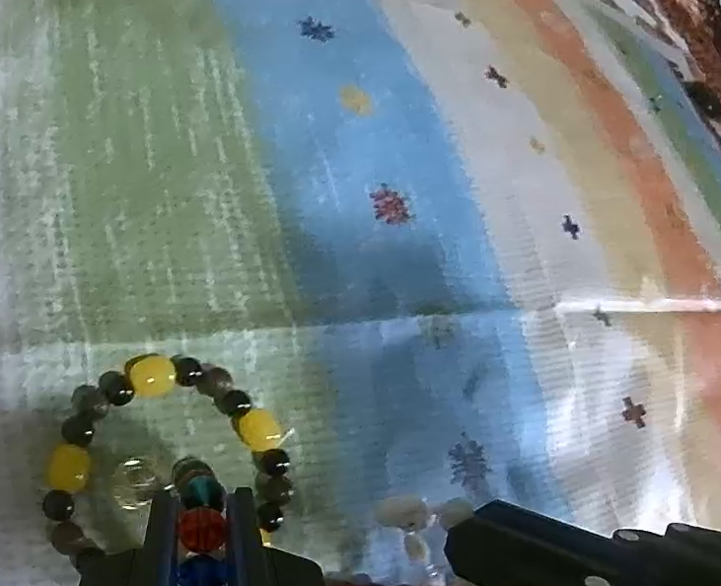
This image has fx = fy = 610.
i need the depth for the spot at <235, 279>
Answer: 21.6 cm.
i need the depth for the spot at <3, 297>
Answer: 16.7 cm.
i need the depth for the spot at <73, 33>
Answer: 23.1 cm.
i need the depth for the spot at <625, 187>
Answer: 44.0 cm.
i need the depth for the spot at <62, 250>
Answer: 18.6 cm.
